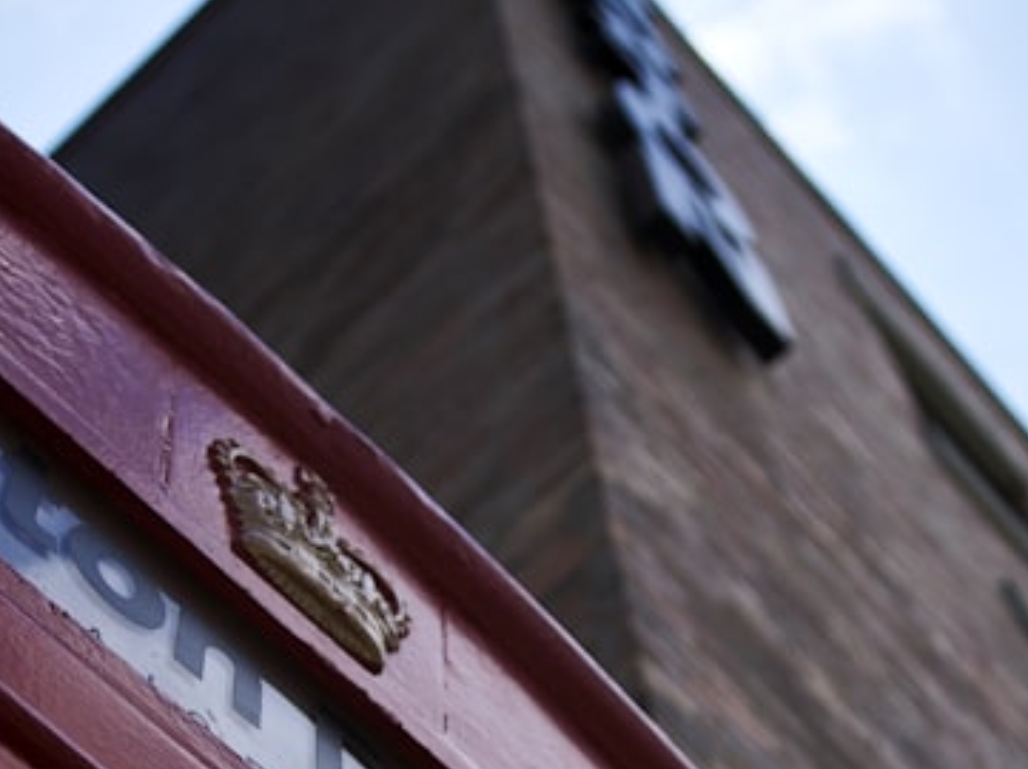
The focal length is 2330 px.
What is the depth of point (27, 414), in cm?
94.6
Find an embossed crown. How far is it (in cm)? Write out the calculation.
Position in the image: (308, 553)
Edge pixels: (214, 442), (391, 650)
Span in the image = √((391 − 214)² + (650 − 442)²) = 273 px
Actual span ≈ 12.0 cm
Distance = focal length × actual span / span in the image = 2330 × 12.0 / 273 = 102.4 cm
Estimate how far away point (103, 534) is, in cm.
95.5
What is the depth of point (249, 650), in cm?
98.0
